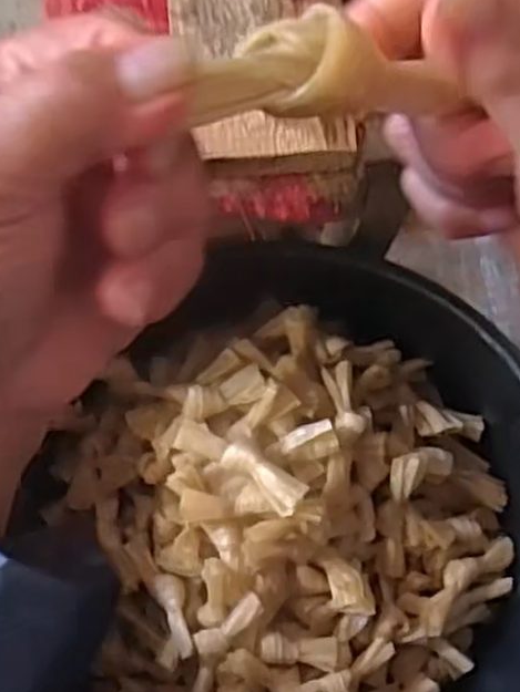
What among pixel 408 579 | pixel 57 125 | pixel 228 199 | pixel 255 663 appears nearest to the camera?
pixel 57 125

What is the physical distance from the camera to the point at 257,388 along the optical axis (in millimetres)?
458

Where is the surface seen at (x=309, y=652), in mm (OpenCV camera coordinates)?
(27, 167, 445)

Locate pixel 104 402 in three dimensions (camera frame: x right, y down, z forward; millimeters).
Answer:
(-92, 34, 502)

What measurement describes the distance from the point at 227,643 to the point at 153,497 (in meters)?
0.099

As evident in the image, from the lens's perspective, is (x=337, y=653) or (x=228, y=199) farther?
(x=337, y=653)

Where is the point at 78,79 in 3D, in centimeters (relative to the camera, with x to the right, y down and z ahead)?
(-3.6, -5.3, 17.5)

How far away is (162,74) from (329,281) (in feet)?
1.186

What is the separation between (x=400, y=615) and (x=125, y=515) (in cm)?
17.2

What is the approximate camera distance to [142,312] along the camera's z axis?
0.659ft

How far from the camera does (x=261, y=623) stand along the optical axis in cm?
44.6

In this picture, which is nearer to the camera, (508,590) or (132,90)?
(132,90)

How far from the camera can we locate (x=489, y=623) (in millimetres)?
504

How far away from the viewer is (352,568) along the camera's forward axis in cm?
45.7

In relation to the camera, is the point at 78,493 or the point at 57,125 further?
the point at 78,493

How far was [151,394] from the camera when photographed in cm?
48.7

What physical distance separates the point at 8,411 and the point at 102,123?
81 millimetres

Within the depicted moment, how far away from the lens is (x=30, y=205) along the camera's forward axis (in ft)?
0.603

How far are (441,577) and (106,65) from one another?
0.394 m

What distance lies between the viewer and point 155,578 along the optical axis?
0.458 m

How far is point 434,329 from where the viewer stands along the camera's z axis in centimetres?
52.0

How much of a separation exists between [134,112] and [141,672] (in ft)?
1.339

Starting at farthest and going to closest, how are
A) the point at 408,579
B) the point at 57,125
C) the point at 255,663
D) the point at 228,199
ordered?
the point at 408,579 > the point at 255,663 > the point at 228,199 > the point at 57,125
